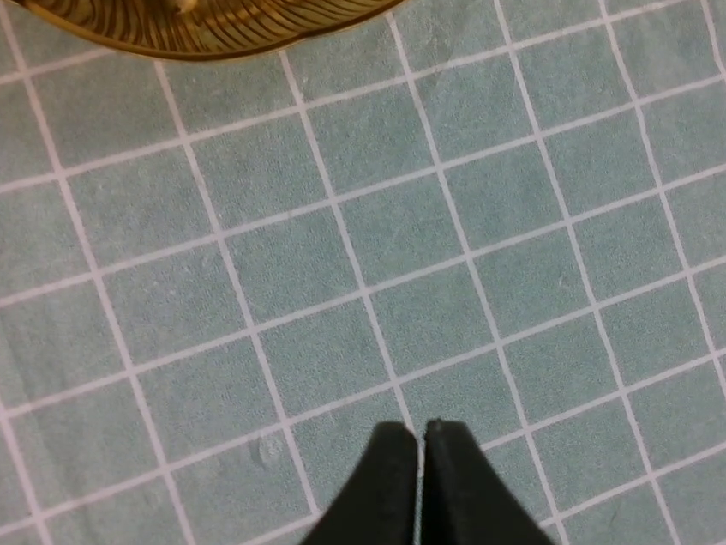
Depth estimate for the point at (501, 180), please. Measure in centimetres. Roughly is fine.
Roughly 33 centimetres.
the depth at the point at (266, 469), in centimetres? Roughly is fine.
Roughly 31 centimetres.
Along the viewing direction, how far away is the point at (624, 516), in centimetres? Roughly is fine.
Roughly 33 centimetres.
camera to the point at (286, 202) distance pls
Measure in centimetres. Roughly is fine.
Roughly 31 centimetres.
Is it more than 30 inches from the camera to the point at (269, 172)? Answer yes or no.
No.
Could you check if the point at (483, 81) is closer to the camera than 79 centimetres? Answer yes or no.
Yes.
